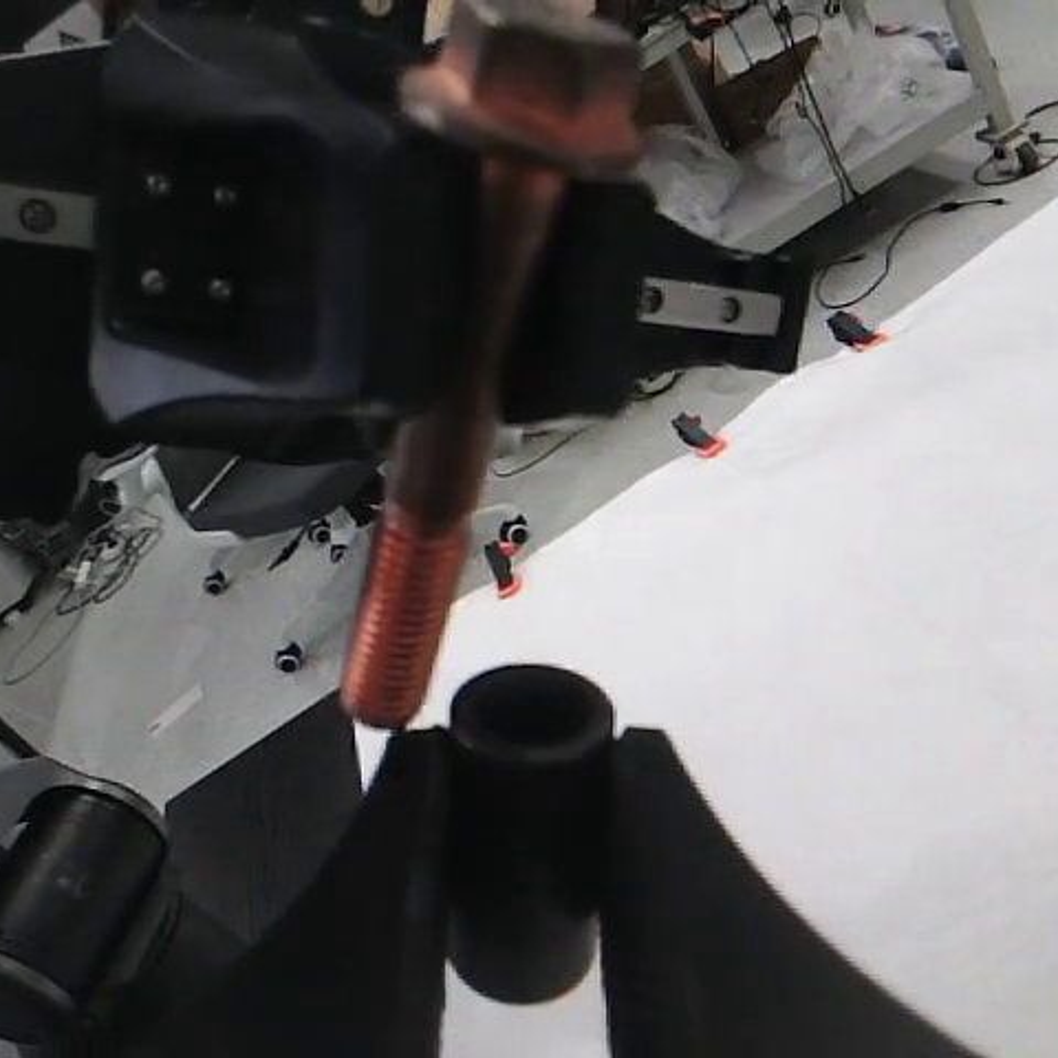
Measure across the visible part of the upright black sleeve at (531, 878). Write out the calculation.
Real size ≈ 3.3 cm
Edge pixels: (531, 664), (531, 1003)
Apparent size = 1003 - 664 = 339 px
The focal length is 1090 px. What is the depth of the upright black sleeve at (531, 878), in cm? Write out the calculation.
Depth = focal length · real size / apparent size = 1090 · 3.3 / 339 = 10.6 cm
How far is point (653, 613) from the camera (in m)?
0.645
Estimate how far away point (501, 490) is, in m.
2.759
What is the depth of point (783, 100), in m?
2.720
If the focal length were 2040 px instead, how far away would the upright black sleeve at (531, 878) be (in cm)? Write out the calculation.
Depth = focal length · real size / apparent size = 2040 · 3.3 / 339 = 19.9 cm
